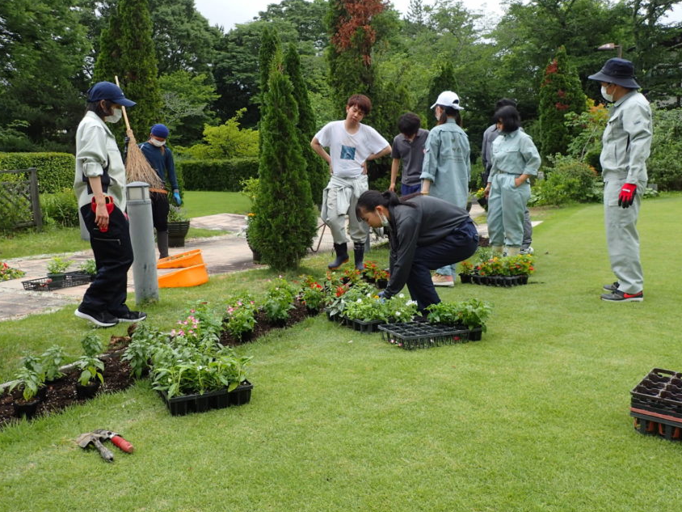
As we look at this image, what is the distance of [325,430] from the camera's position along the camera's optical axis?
10.1 feet

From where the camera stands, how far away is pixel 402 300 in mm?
4992

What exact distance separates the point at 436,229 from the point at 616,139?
207 centimetres

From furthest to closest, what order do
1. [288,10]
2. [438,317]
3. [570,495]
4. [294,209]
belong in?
[288,10] → [294,209] → [438,317] → [570,495]

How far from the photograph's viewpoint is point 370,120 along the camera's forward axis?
32.3 ft

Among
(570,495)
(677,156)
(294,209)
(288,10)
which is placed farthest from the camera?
(288,10)

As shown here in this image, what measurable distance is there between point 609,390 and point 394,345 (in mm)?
1553

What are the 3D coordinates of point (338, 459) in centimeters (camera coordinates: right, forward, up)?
(-1, 278, -93)

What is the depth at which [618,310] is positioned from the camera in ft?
17.5

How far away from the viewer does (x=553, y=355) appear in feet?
13.6

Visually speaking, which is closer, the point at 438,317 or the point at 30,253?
the point at 438,317

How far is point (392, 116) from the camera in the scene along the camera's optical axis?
10.0 m

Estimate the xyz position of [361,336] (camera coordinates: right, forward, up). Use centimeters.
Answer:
(16, 481, -64)

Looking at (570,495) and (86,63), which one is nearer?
(570,495)

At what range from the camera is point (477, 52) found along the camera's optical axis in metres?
31.1

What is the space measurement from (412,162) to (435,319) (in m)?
3.11

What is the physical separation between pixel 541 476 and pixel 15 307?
544 cm

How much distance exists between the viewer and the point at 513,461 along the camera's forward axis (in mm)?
2699

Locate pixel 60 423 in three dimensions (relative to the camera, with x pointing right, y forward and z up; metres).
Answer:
(-1.50, 3.29, -0.90)

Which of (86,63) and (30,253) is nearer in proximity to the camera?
(30,253)

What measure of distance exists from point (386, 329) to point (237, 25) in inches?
1663

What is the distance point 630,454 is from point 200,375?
87.1 inches

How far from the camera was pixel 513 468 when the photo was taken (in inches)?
104
